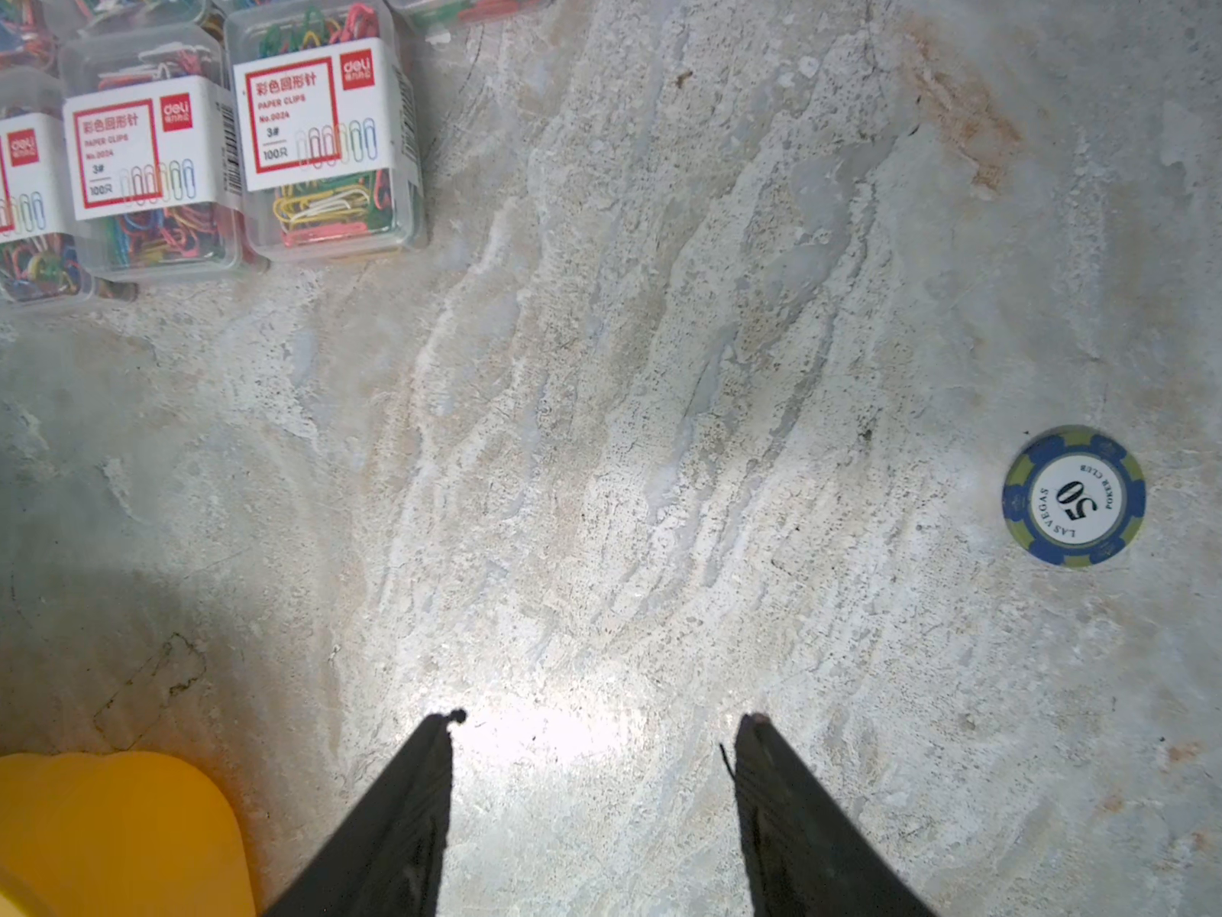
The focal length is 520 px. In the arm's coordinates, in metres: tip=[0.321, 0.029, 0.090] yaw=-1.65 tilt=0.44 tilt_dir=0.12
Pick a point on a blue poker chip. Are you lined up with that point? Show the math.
Blue poker chip: pixel (1074, 498)
Where the gripper would land: (610, 601)
Offset right in the picture ≈ 0.147 m
Offset up in the picture ≈ 0.037 m
Picture right, in the arm's axes = (cos(yaw), sin(yaw)) = (cos(-1.65), sin(-1.65)) = (-0.079, -0.997)
Picture up, in the arm's axes = (-sin(yaw), cos(yaw)) = (0.997, -0.079)
Move = offset right × picture right + offset up × picture up = 0.147 × (-0.079, -0.997) + 0.037 × (0.997, -0.079) = (0.025, -0.149) m
Goal = tip + move = (0.321, 0.029) + (0.025, -0.149) = (0.346, -0.120) m
Distance to move = √(0.025² + (-0.149)²) = 0.151 m
Lined up (within 0.02 m)? 0.151 ≥ 0.02, so no
